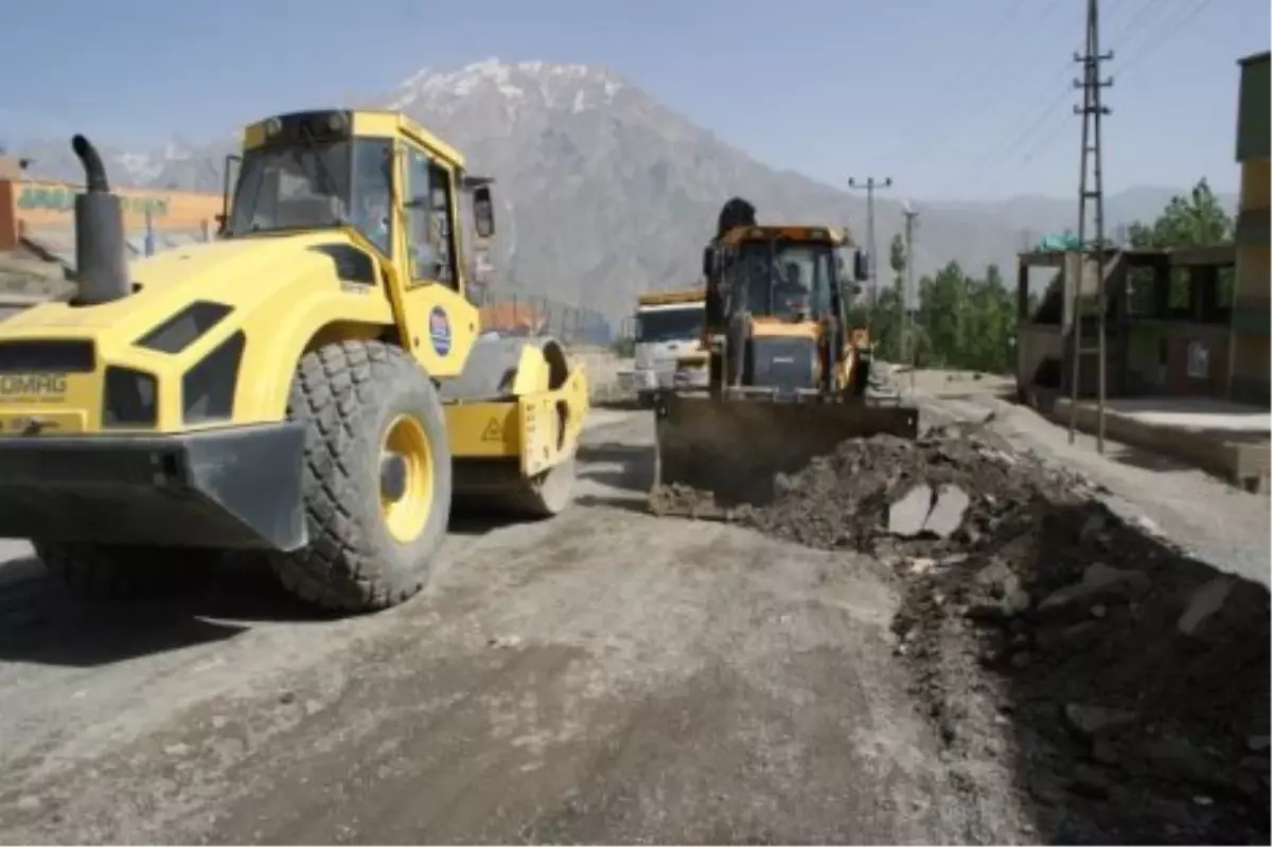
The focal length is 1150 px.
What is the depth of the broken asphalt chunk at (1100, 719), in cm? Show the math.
Opposite edges: (1063, 710), (1135, 719)
Actual size ≈ 30.3 cm
Apparent size = √((1135 - 1063)² + (719 - 710)²) = 73 px
Distance = focal length × actual size / apparent size = 1150 × 30.3 / 73 = 477.3 cm
